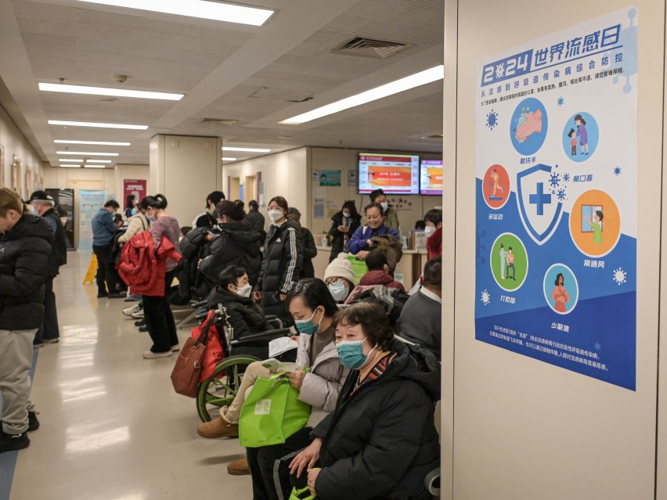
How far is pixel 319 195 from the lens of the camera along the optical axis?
1191 cm

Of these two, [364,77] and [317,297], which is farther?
[364,77]

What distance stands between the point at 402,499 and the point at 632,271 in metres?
1.12

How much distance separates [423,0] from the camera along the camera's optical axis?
329 cm

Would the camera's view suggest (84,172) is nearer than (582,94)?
No

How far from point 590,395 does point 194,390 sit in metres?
2.72

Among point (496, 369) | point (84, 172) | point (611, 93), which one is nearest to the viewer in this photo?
point (611, 93)

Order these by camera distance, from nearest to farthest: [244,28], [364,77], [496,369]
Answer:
[496,369] → [244,28] → [364,77]

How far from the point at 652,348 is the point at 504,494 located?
2.34 feet

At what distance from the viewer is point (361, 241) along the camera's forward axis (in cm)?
550

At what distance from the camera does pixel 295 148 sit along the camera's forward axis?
12134 mm

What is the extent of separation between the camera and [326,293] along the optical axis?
2888 mm

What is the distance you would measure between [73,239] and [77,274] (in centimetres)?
818

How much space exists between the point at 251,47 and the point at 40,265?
2.12m

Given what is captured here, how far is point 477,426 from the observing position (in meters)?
1.90

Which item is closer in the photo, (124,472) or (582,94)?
(582,94)

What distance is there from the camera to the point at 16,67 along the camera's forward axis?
5044mm

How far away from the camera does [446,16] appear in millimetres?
2023

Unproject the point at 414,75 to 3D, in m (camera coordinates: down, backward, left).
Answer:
(-1.59, -5.31, -0.74)

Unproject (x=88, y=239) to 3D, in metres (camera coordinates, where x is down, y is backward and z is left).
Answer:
(-0.37, -19.86, 8.38)

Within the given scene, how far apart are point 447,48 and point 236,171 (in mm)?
14407

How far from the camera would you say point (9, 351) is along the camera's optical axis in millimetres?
3369

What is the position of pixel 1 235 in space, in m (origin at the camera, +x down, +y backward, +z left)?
(-0.09, -3.61, 2.07)
